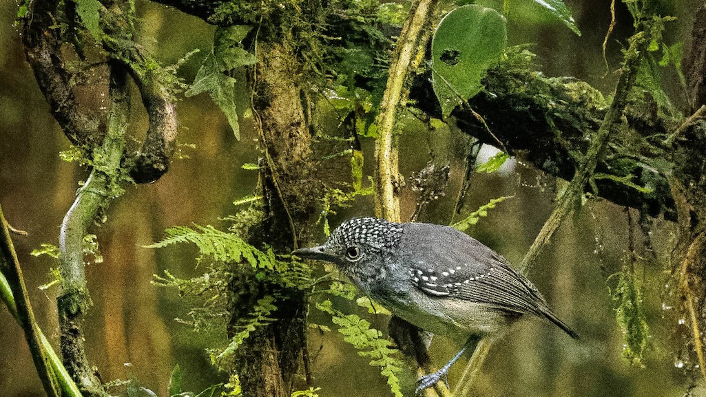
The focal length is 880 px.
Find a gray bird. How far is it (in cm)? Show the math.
Position in the image: (432, 280)
Opposite edges: (298, 250), (578, 336)
Apparent size = √((578 − 298)² + (336 − 250)²) = 293 px
True size ≈ 10.5 cm
Depth = focal length × true size ÷ apparent size = 880 × 10.5 ÷ 293 = 31.5 cm
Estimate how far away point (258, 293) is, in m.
0.326
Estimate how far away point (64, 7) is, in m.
0.303
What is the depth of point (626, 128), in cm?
38.1
